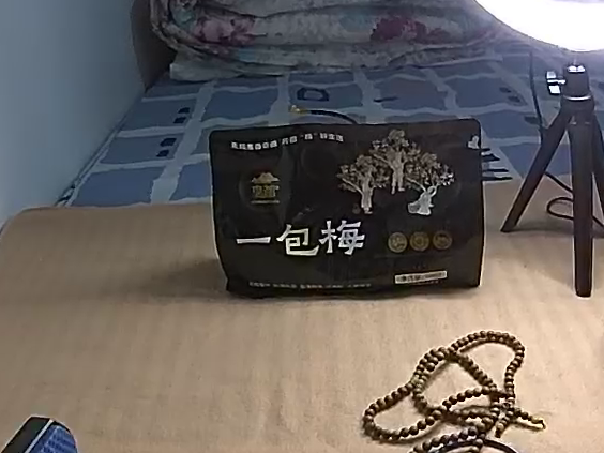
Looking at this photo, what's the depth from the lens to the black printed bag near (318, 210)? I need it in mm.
581 mm.
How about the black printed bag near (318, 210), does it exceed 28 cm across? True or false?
False.
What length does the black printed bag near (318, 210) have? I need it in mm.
237 mm.
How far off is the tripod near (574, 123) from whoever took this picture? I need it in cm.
57.6 cm.
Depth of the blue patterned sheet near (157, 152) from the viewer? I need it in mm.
975 mm.
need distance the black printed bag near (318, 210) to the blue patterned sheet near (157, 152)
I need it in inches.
19.0 in.
